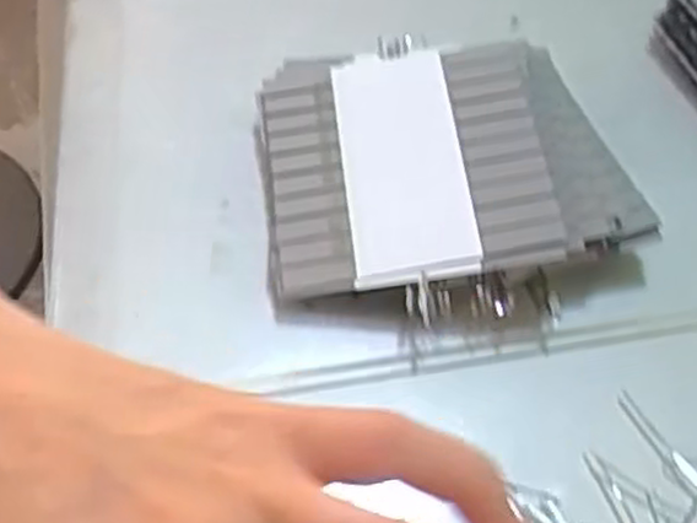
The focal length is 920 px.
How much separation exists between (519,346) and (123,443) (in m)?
0.12

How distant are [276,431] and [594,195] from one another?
0.400 feet

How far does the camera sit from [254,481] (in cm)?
17.9

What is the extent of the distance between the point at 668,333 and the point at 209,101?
205 millimetres

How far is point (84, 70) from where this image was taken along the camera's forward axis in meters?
0.36

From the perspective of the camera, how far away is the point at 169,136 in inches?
15.41

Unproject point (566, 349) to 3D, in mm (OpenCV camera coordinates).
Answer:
(61, 25, 258)

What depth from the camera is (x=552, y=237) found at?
24.6 centimetres

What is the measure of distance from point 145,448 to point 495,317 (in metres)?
0.11

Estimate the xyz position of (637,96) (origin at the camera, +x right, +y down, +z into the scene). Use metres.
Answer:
(0.103, -0.059, 0.326)

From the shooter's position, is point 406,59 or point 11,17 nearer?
point 406,59

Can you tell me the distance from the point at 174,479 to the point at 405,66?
6.52 inches

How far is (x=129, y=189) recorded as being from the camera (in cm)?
40.8

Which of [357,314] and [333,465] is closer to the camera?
[333,465]

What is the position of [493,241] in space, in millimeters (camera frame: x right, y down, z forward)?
(39, -5, 248)

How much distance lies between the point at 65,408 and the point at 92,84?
0.21 m

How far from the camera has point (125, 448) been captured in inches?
7.07

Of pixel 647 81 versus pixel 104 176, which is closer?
pixel 647 81

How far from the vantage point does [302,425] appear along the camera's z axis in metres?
0.19

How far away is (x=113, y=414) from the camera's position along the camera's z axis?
0.19 meters

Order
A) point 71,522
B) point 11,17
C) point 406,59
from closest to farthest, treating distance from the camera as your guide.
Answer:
point 71,522 < point 406,59 < point 11,17

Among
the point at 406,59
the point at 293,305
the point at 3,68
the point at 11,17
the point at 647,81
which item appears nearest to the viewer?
the point at 293,305

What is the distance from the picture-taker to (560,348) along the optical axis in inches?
10.17
